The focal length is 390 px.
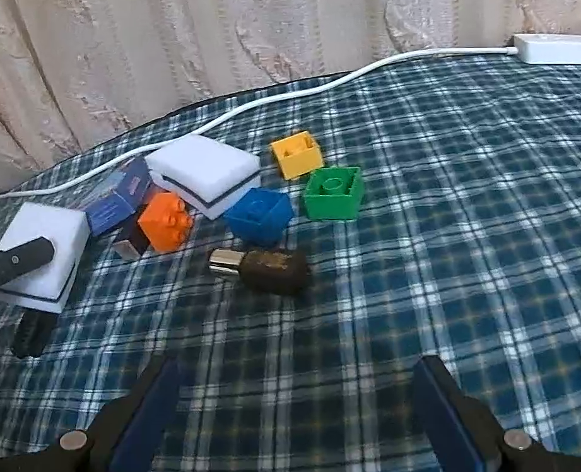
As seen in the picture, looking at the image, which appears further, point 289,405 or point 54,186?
point 54,186

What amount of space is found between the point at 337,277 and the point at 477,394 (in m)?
0.10

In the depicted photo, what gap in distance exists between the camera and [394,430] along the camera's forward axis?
0.14 metres

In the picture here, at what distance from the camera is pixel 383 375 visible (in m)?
0.16

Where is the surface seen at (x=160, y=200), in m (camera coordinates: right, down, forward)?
(-0.094, -0.027, 0.271)

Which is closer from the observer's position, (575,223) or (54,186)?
(575,223)

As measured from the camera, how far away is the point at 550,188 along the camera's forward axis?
0.704ft

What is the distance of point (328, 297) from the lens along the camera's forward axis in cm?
20.4

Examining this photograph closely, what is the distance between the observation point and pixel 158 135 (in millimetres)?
455

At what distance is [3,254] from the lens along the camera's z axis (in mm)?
185

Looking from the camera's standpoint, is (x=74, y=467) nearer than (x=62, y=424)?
Yes

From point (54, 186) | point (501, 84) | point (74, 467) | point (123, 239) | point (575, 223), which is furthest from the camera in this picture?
point (54, 186)

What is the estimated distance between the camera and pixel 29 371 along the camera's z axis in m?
0.22

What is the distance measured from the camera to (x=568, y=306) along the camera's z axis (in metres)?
0.15

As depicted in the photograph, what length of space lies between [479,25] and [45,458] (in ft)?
1.73

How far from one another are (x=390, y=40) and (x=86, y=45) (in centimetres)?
37.2

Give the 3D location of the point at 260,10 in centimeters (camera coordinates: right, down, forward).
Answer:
(-3.4, -25.8, 38.7)

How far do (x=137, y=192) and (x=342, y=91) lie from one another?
0.24 metres

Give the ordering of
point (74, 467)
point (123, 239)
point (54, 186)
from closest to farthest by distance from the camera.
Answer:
point (74, 467) → point (123, 239) → point (54, 186)

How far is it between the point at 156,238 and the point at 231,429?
0.15 metres

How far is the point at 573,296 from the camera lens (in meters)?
0.16

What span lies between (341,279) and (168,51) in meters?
0.36

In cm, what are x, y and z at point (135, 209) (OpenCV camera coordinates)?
(-12.2, -2.2, 28.9)
